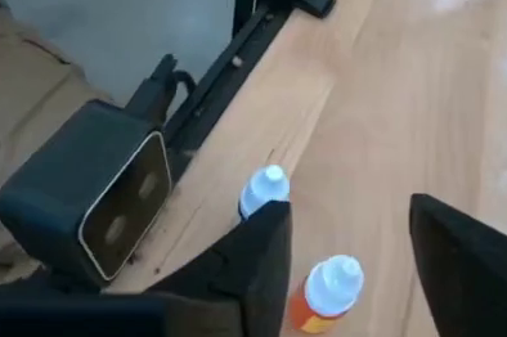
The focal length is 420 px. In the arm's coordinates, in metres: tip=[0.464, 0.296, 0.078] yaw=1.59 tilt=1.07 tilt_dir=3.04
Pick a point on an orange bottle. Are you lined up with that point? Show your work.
Orange bottle: pixel (327, 291)
Going straight down, the gripper lands at: (320, 263)
Gap right in the picture ≈ 0.003 m
Gap up in the picture ≈ -0.007 m
Picture right, in the arm's axes = (cos(yaw), sin(yaw)) = (cos(1.59), sin(1.59)) = (-0.019, 1.000)
Picture up, in the arm's axes = (-sin(yaw), cos(yaw)) = (-1.000, -0.019)
Move = gap right × picture right + gap up × picture up = 0.003 × (-0.019, 1.000) + (-0.007) × (-1.000, -0.019) = (0.007, 0.003) m
Goal = tip + move = (0.464, 0.296) + (0.007, 0.003) = (0.471, 0.299) m
Length of the move = √(0.007² + 0.003²) = 0.008 m
Lined up (within 0.02 m)? 0.008 < 0.02, so yes
